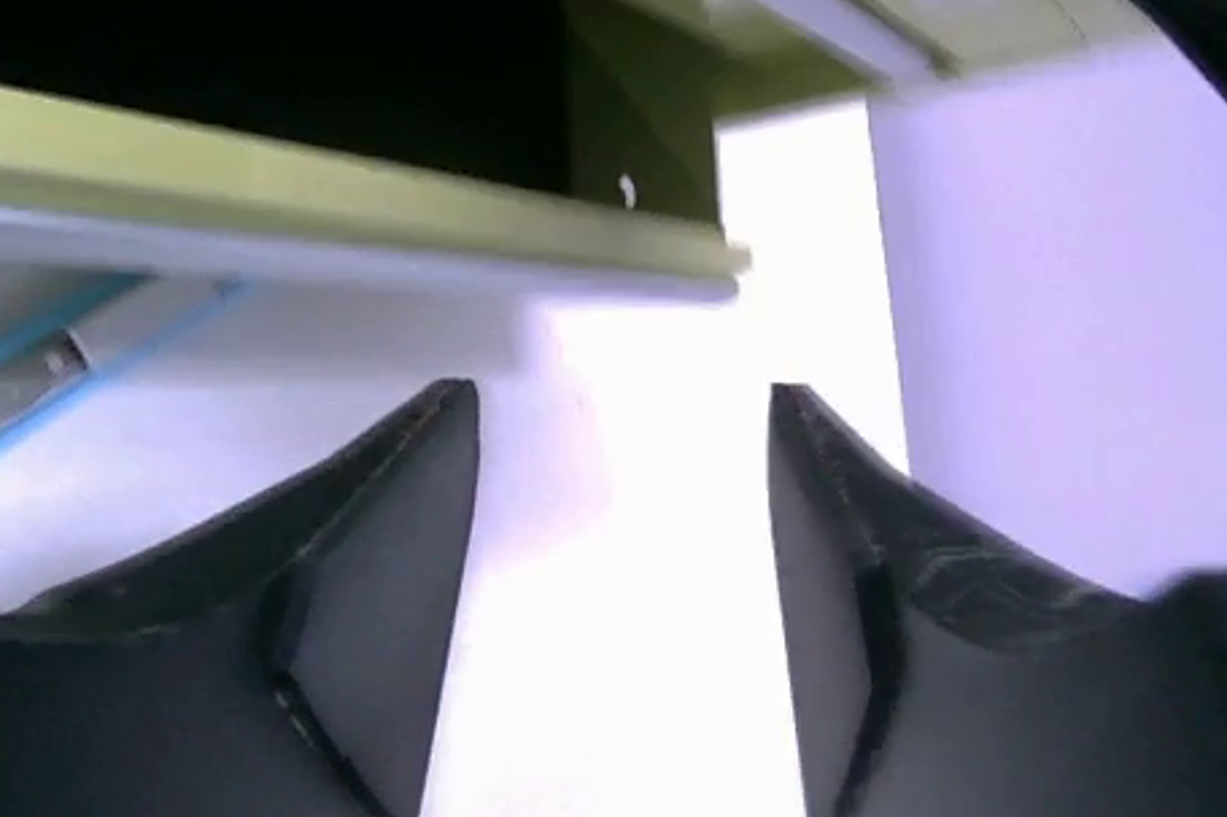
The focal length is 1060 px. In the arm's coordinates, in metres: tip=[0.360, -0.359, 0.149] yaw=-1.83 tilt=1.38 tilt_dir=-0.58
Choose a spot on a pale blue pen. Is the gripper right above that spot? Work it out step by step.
Pale blue pen: pixel (4, 392)
Spot straight below the gripper: (85, 470)
Error right in the image ≈ -0.020 m
Error up in the image ≈ 0.012 m
Image right, in the arm's axes = (cos(yaw), sin(yaw)) = (cos(-1.83), sin(-1.83)) = (-0.256, -0.967)
Image up, in the arm's axes = (-sin(yaw), cos(yaw)) = (0.967, -0.256)
Move = error right × image right + error up × image up = -0.020 × (-0.256, -0.967) + 0.012 × (0.967, -0.256) = (0.017, 0.016) m
Target = tip + move = (0.360, -0.359) + (0.017, 0.016) = (0.377, -0.343) m
Distance to move = √(0.017² + 0.016²) = 0.023 m
Lined up (within 0.02 m)? 0.023 ≥ 0.02, so no
